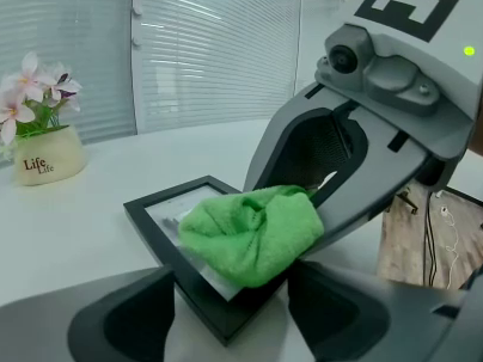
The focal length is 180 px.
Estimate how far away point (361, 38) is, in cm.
6.5
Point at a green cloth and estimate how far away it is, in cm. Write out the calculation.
Location: (250, 234)
Edge pixels: (223, 196), (289, 263)
Size in the image = √((289 − 223)² + (263 − 196)²) = 94 px
Physical size ≈ 4.5 cm
Distance = focal length × physical size / size in the image = 180 × 4.5 / 94 = 8.6 cm
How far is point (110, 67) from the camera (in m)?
0.409
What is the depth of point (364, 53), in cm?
6.9
